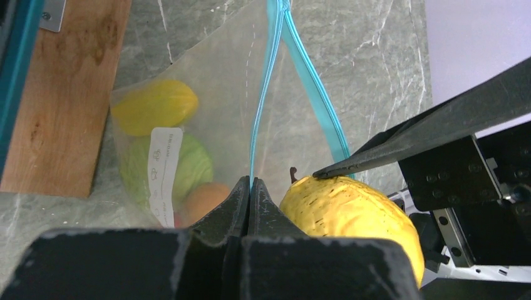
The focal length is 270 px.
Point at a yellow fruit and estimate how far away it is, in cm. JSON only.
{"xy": [334, 206], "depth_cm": 13.3}
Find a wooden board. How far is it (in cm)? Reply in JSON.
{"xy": [57, 132], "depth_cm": 28.7}
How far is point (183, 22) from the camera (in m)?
0.359
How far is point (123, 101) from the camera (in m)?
0.317
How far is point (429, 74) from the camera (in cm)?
64.2
